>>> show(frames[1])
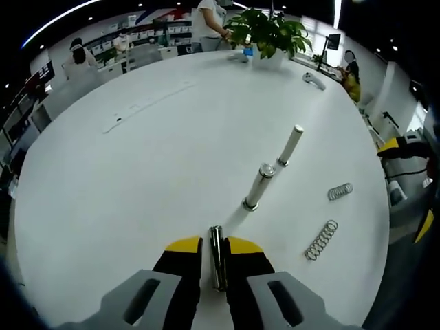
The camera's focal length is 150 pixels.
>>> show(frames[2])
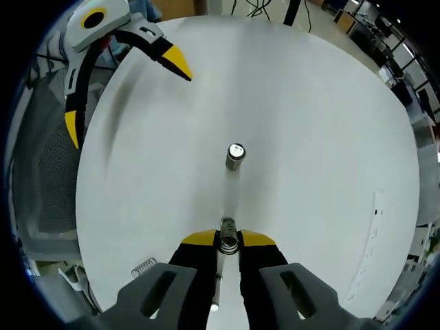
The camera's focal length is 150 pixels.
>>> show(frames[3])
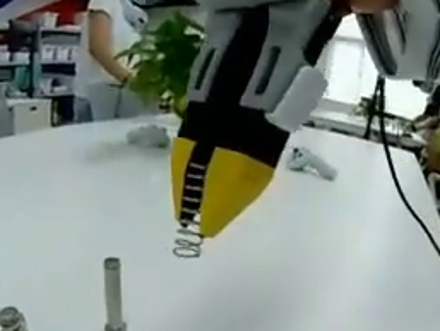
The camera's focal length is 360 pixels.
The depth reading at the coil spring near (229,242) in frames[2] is 10.2 centimeters.
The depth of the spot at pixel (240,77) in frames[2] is 19.1 centimeters.
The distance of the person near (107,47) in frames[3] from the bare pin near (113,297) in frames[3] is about 139.6 centimeters.
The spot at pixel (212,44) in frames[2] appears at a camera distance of 20.6 centimeters.
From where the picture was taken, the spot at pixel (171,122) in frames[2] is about 17.7 centimeters away.
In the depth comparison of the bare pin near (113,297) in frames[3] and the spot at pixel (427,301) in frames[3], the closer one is the bare pin near (113,297) in frames[3].
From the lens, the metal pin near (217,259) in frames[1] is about 10.6 centimeters away.
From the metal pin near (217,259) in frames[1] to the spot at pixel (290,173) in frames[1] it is 13.5 centimeters.
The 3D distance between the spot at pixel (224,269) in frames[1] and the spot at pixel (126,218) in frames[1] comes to 11.2 centimeters.
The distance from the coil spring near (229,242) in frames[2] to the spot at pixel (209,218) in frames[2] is 6.1 centimeters.
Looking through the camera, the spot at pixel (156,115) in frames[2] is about 17.9 centimeters away.
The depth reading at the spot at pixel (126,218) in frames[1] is 13.0 centimeters.
